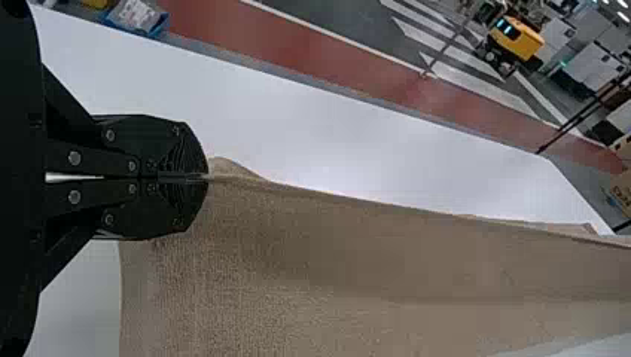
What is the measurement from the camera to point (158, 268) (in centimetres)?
23.0

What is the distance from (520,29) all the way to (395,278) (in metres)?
6.163

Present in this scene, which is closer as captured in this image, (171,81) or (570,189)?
(171,81)

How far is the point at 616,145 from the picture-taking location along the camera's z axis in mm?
5295

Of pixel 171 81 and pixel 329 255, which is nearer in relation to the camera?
pixel 329 255

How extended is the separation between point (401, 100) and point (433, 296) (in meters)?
2.801

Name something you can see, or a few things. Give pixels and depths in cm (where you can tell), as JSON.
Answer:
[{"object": "blue bin", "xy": [158, 29], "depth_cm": 174.8}, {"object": "brown box", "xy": [624, 182]}, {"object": "pale packet", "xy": [136, 15], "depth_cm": 163.4}]

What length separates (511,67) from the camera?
18.227ft

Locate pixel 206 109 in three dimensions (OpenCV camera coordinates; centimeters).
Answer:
(-12.4, -7.7, 36.3)

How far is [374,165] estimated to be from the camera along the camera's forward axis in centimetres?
44.9

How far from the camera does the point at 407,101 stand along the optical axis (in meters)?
2.971

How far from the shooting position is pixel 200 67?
1.328ft

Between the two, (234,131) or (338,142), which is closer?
(234,131)

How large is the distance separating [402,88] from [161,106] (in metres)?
3.069

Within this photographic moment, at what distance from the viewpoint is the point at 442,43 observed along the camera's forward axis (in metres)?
4.911

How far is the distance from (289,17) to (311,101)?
285.0 centimetres

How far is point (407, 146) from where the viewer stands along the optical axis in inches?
20.75

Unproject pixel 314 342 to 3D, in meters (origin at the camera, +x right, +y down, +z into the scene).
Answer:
(-0.001, 0.131, 0.254)
